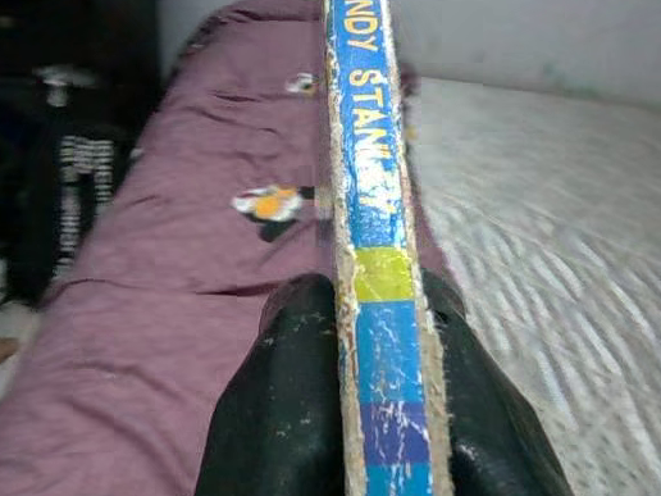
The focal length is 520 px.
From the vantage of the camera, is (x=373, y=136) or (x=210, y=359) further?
(x=210, y=359)

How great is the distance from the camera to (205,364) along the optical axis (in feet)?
1.501

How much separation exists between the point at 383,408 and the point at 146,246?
58.1 cm

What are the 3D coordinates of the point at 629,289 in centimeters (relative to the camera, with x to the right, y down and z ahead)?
(38.5, 5.3, 67.6)

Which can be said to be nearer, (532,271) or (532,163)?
(532,271)

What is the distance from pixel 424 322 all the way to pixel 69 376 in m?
0.451

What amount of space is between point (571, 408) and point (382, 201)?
1.690 ft

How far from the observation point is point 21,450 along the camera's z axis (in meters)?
0.381

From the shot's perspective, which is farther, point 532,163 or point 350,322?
point 532,163

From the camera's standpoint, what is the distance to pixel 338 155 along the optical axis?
73mm

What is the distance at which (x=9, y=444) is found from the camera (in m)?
0.389

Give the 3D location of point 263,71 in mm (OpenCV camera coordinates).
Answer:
(-128, -333, 999)

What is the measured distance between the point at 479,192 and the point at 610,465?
472 millimetres

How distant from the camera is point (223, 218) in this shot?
0.656 meters

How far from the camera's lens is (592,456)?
1.504 feet

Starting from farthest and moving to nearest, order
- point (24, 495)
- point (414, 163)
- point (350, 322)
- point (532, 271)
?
1. point (414, 163)
2. point (532, 271)
3. point (24, 495)
4. point (350, 322)

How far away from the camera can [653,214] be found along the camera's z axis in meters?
0.856

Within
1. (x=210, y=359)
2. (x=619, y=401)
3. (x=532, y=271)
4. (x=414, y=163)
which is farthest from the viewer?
(x=414, y=163)

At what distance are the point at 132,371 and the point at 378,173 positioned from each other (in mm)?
427

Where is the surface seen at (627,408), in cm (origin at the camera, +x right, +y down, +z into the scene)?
(29.1, 15.7, 51.0)

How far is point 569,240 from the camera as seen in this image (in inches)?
29.74

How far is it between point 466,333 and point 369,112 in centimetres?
3.4

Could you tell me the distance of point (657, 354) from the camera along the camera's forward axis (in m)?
0.580
